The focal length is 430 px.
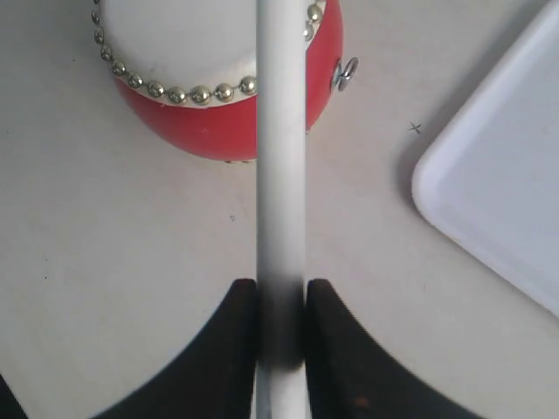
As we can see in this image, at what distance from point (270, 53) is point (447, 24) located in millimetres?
257

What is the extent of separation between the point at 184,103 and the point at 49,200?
0.17 metres

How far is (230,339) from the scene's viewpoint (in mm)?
85

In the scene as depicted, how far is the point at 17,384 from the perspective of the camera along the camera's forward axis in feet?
0.95

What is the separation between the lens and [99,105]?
33.7 centimetres

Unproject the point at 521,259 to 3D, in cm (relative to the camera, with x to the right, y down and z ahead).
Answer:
(14.5, 4.0, 25.9)

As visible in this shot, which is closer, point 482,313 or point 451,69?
point 482,313

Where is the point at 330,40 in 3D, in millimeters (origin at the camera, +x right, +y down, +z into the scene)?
(29, -82, 234)

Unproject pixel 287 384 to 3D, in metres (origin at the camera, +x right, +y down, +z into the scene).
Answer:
(0.002, 0.047, 0.105)

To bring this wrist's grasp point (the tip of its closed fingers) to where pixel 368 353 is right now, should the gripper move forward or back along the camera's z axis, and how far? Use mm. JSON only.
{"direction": "back", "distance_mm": 40}

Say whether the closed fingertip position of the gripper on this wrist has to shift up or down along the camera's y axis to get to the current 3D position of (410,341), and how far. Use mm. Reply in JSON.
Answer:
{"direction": "down", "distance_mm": 56}

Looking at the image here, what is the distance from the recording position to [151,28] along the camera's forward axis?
8.50 inches

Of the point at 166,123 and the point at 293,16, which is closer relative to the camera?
the point at 293,16

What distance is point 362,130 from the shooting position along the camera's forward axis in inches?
11.75

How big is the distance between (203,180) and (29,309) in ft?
0.49

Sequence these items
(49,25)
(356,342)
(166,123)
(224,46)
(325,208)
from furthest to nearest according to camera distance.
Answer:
1. (49,25)
2. (325,208)
3. (166,123)
4. (224,46)
5. (356,342)

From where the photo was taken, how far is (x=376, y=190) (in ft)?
0.94

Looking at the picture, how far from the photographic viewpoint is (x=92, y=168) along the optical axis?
1.061 feet

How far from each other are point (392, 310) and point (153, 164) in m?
0.19

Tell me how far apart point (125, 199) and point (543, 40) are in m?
0.31

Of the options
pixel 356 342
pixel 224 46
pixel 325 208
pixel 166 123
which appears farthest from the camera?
pixel 325 208

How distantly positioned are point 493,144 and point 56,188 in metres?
0.31

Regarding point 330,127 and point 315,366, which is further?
point 330,127

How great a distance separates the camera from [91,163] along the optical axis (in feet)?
1.06

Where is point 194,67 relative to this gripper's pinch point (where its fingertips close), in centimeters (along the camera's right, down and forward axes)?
(-4.2, -9.4, 8.7)

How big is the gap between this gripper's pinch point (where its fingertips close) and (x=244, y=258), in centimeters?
17.0

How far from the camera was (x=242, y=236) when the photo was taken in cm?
29.2
